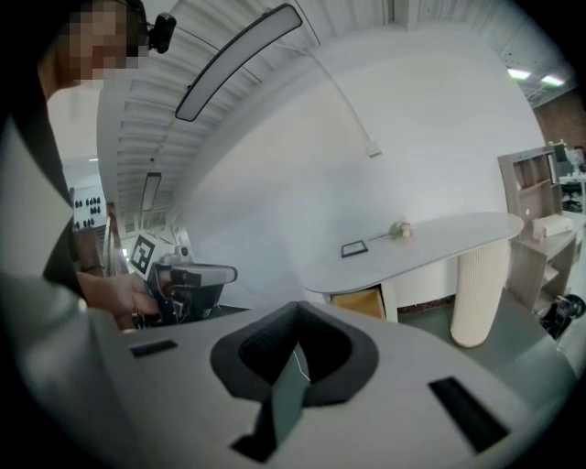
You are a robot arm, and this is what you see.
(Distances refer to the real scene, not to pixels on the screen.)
Give an estimate of the distance between the point at (402, 256) and the point at (285, 182).

Straight line: 100.8 centimetres.

How far from the camera would you say the point at (371, 270) is?

Approximately 51.8 centimetres.

What is the distance between the camera and the point at (394, 308)?

Depth: 58.5 centimetres.

Estimate depth: the point at (220, 162).

About 147.5 centimetres from the camera.

need distance the point at (394, 308) to the point at (220, 162)

Straight line: 213.1 centimetres.

Which of the point at (303, 269) and the point at (402, 256) is the camera farther from?

I think the point at (303, 269).

